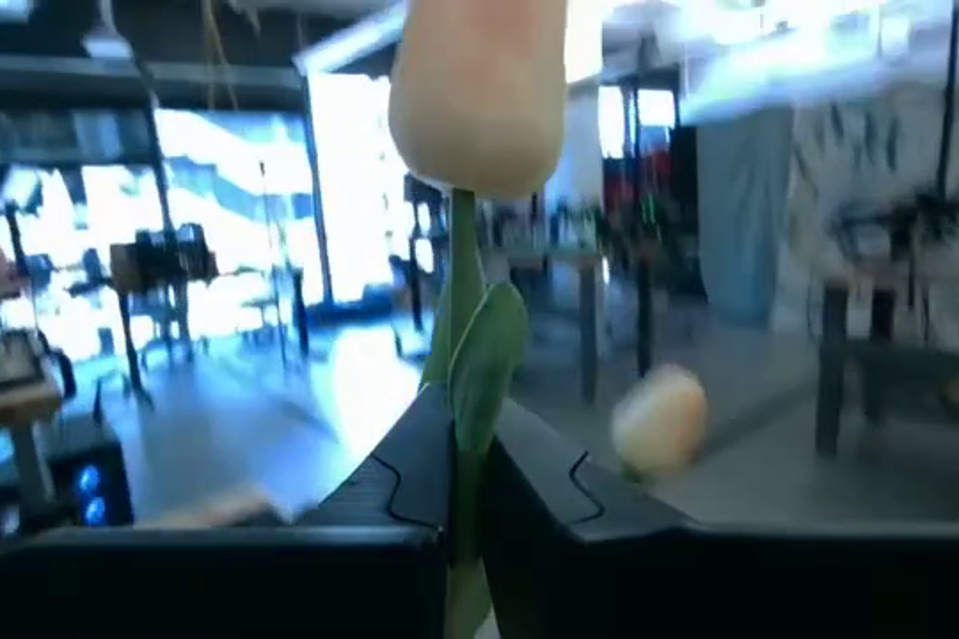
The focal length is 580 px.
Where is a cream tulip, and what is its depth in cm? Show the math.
Position in the image: (478, 89)
Edge pixels: (389, 99), (565, 99)
Span in the image = 565 - 389 = 176 px
Actual span ≈ 2.8 cm
Distance = focal length · actual span / span in the image = 580 · 2.8 / 176 = 9.2 cm
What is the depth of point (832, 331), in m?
2.36
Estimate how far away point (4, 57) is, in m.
4.14
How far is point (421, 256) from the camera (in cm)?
488.9
